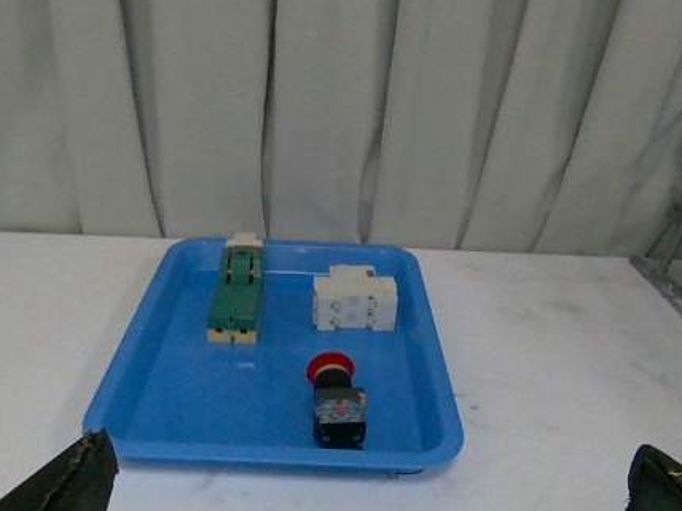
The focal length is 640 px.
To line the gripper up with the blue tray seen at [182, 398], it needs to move 4 inches left.
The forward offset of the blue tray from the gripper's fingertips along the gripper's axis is 13 inches.
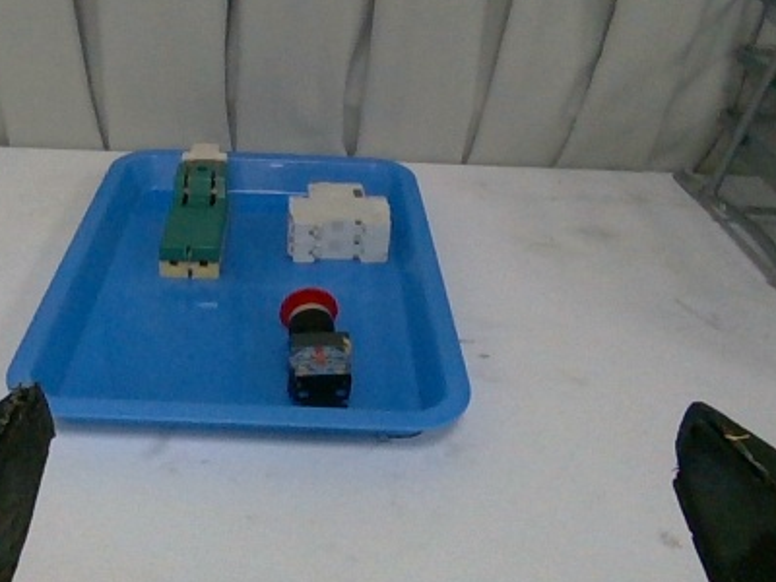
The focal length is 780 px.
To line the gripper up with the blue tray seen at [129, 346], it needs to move 4 inches left.
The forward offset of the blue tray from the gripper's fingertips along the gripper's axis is 13 inches.
